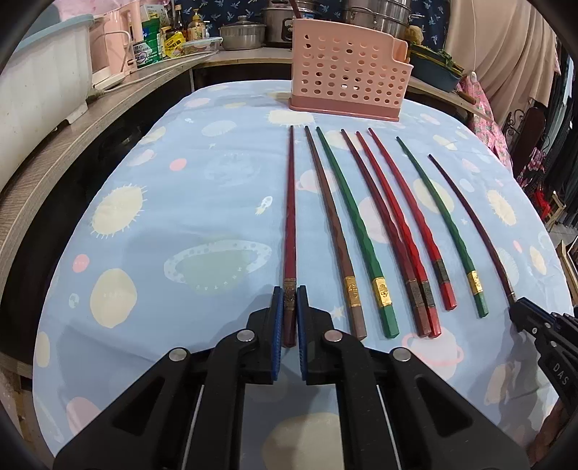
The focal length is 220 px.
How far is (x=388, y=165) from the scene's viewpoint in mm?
216

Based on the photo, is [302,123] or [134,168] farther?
[302,123]

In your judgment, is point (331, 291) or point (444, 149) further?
point (444, 149)

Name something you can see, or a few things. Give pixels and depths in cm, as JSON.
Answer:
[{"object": "pink perforated plastic utensil holder", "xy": [349, 83], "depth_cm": 25.7}]

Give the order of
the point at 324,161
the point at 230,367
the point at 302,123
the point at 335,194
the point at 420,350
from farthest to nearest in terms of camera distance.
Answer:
the point at 302,123 → the point at 324,161 → the point at 335,194 → the point at 420,350 → the point at 230,367

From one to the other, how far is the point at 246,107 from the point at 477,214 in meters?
0.34

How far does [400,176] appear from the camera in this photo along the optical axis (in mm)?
200

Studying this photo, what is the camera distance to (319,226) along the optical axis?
0.16m

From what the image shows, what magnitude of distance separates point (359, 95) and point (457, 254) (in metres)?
0.26

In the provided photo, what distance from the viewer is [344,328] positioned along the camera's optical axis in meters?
0.12

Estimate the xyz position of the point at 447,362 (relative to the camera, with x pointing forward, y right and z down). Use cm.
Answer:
(10.0, 10.4, 8.4)

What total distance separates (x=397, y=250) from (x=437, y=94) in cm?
73.4

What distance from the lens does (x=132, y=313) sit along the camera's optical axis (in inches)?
4.44

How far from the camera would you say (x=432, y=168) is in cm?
22.4

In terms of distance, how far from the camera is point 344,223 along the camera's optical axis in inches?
6.50

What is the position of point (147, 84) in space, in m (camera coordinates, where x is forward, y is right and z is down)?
(0.243, -0.232, -0.244)

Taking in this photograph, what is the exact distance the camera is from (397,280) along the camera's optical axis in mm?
137

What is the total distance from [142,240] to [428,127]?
0.45m
